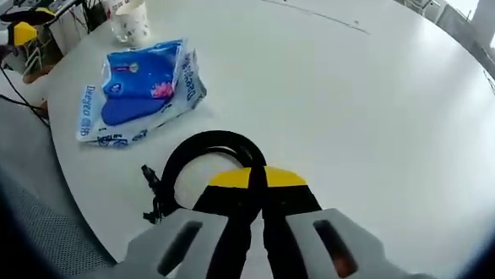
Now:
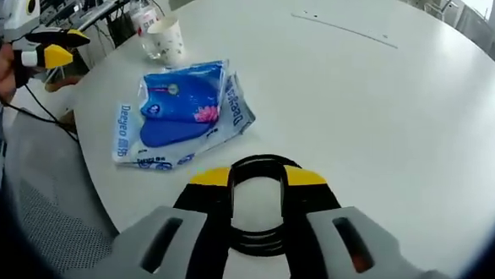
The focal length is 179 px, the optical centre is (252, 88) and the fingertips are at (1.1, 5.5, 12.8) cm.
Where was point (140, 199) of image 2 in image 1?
[99, 178]
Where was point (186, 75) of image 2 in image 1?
[146, 53]
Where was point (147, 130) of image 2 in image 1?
[108, 109]
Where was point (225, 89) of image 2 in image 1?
[183, 65]
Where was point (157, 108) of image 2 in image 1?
[118, 87]
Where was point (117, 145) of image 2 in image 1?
[81, 125]
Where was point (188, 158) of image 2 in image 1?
[142, 134]
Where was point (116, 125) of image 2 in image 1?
[80, 105]
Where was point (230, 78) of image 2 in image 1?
[188, 56]
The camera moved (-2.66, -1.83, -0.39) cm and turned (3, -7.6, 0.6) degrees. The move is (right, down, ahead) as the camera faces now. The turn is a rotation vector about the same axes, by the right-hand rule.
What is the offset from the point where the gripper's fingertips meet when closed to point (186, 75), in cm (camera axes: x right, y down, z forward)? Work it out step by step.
Same point in image 1: (146, 53)
Lens distortion: too large to triangulate
Estimated depth ≈ 24.5 cm
Right of the camera ≈ -9.5 cm
Down from the camera ≈ -1.8 cm
From the fingertips = (right, down, depth) - fingertips = (-9.5, -1.8, 24.5) - (1.1, 5.5, 12.8) = (-10.6, -7.3, 11.7) cm
Between the fingers? no
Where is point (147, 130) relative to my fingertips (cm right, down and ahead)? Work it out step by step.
Same point in image 1: (108, 109)
Lens distortion: too large to triangulate
Estimated depth ≈ 21.5 cm
Right of the camera ≈ -14.7 cm
Down from the camera ≈ 6.0 cm
From the fingertips = (right, down, depth) - fingertips = (-14.7, 6.0, 21.5) - (1.1, 5.5, 12.8) = (-15.8, 0.5, 8.7) cm
Between the fingers? no
